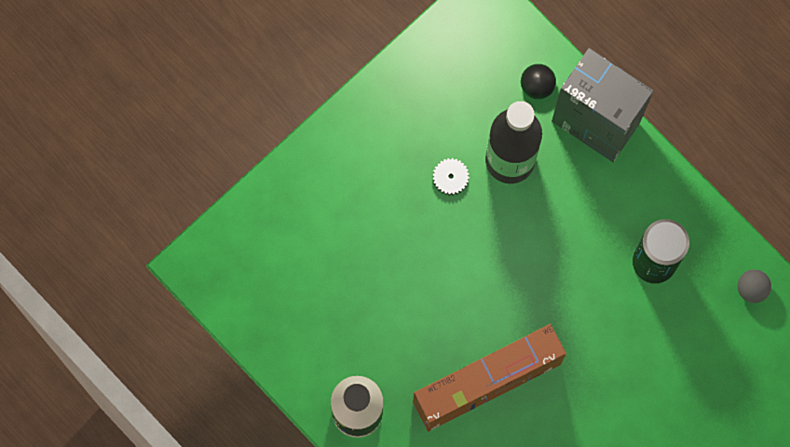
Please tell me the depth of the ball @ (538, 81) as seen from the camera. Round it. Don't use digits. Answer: three hundred fifteen centimetres
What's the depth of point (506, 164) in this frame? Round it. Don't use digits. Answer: three hundred seven centimetres
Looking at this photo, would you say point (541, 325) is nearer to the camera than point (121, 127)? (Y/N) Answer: Y
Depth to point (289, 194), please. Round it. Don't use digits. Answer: three hundred seventeen centimetres
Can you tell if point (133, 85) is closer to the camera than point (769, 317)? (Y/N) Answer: N
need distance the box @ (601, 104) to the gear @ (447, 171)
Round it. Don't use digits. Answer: twenty-three centimetres
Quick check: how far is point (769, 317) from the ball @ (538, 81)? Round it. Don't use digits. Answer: thirty-nine centimetres
